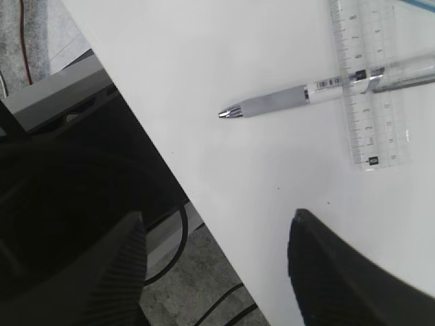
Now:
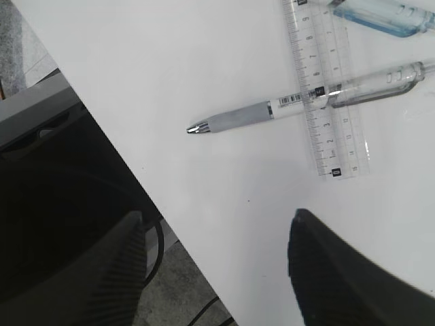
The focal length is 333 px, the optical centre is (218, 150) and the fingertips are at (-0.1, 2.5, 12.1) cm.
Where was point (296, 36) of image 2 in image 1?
[339, 15]
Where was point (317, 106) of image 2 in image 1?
[356, 90]
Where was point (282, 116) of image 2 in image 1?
[319, 101]
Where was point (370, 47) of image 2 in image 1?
[417, 28]
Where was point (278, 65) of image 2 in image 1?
[317, 47]
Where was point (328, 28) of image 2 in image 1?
[373, 7]
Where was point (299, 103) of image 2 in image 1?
[338, 87]
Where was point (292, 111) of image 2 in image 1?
[330, 95]
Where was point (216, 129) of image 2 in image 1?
[249, 113]
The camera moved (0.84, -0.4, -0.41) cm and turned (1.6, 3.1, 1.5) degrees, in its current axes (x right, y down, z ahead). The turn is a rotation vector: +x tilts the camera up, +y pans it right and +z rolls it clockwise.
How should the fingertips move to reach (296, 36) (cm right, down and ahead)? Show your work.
Match in image 1: (339, 15)
Lens distortion: small, but the point shifts too little to triangulate reliably
Depth ≈ 19.3 cm
Right of the camera = (x - centre x) * depth / focal length = (296 - 218) * 19.3 / 333 = 4.5 cm
Down from the camera = (y - centre y) * depth / focal length = (36 - 150) * 19.3 / 333 = -6.6 cm
From the fingertips = (right, down, depth) - fingertips = (4.5, -6.6, 19.3) - (-0.1, 2.5, 12.1) = (4.6, -9.1, 7.2) cm
Between the fingers? no
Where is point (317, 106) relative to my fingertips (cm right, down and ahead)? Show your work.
Match in image 1: (356, 90)
Lens distortion: small
Corrected for the turn = (356, 90) rotated by (-1.6, -3.1, -1.5) degrees = (333, 97)
Parallax in x = 333 - 317 = 16 px
Pixels from centre = 333 - 218 = 115 px
Depth = (focal length * move right - pixels from centre * move ahead) / parallax = (333 * 0.84 - 115 * (-0.41)) / 16 = (279.72 - (-47.15)) / 16 = 326.87 / 16 = 20.4 cm
Right of the camera = (x - centre x) * depth / focal length = (317 - 218) * 20.4 / 333 = 6.1 cm
Down from the camera = (y - centre y) * depth / focal length = (106 - 150) * 20.4 / 333 = -2.7 cm
From the fingertips = (right, down, depth) - fingertips = (6.1, -2.7, 20.4) - (-0.1, 2.5, 12.1) = (6.2, -5.2, 8.3) cm
Between the fingers? no
